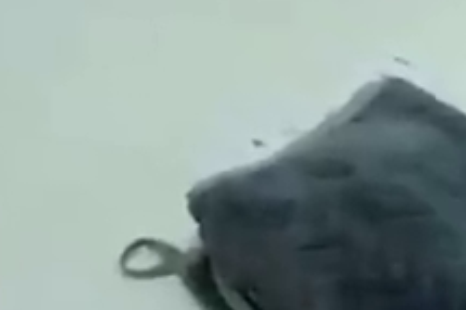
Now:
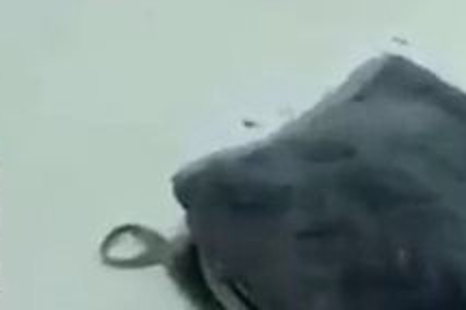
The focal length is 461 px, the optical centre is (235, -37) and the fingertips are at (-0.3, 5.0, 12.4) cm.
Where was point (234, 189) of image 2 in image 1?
[242, 205]
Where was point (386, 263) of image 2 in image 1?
[382, 275]
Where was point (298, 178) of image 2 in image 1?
[301, 194]
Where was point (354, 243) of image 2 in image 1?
[351, 255]
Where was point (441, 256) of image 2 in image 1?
[436, 267]
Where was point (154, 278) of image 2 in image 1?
[170, 287]
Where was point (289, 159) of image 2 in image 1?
[293, 176]
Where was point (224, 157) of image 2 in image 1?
[233, 175]
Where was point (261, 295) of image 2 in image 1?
[269, 302]
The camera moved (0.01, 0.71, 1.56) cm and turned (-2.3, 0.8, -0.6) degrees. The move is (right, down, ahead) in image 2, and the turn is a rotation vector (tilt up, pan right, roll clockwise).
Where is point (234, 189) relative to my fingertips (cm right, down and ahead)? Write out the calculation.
Match in image 1: (242, 205)
Lens distortion: too large to triangulate
Depth ~ 18.0 cm
Right of the camera ~ -0.1 cm
Down from the camera ~ 9.7 cm
From the fingertips = (right, down, depth) - fingertips = (-0.1, 9.7, 18.0) - (-0.3, 5.0, 12.4) = (0.2, 4.7, 5.6) cm
Between the fingers? no
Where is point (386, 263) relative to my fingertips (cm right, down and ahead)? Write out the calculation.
Match in image 1: (382, 275)
Lens distortion: too large to triangulate
Depth ~ 14.8 cm
Right of the camera ~ 6.0 cm
Down from the camera ~ 11.9 cm
From the fingertips = (right, down, depth) - fingertips = (6.0, 11.9, 14.8) - (-0.3, 5.0, 12.4) = (6.3, 6.9, 2.4) cm
Between the fingers? no
